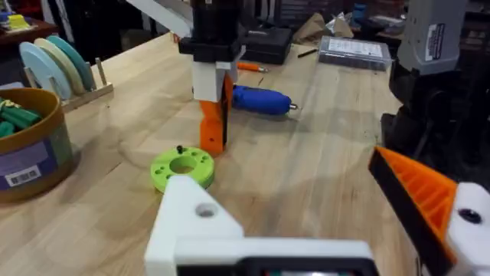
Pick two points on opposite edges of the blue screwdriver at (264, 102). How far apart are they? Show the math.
True span ≈ 4.4 cm
Opposite edges: (263, 113), (266, 90)
Span in the image = √((266 − 263)² + (113 − 90)²) = 23 px
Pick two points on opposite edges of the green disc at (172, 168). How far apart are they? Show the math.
True span ≈ 8.7 cm
Opposite edges: (150, 171), (214, 165)
Span in the image = √((214 − 150)² + (171 − 165)²) = 64 px
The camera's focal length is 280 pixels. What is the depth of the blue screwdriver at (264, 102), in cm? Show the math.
Depth = focal length × true span ÷ span in the image = 280 × 4.4 ÷ 23 = 53.6 cm
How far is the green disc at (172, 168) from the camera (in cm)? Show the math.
Depth = focal length × true span ÷ span in the image = 280 × 8.7 ÷ 64 = 38.1 cm
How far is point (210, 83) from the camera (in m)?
0.35
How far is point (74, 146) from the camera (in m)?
0.45
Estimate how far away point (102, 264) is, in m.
0.29
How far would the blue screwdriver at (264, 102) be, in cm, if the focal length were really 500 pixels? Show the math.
Depth = focal length × true span ÷ span in the image = 500 × 4.4 ÷ 23 = 95.7 cm
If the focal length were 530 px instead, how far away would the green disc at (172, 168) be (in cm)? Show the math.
Depth = focal length × true span ÷ span in the image = 530 × 8.7 ÷ 64 = 72.0 cm
